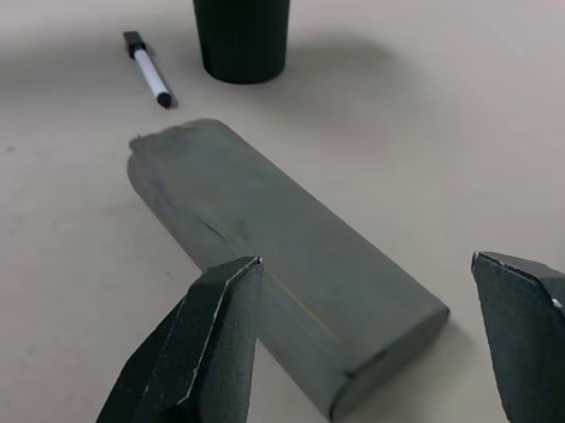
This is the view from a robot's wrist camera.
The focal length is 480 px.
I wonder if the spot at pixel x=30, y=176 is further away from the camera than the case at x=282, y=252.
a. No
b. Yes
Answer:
b
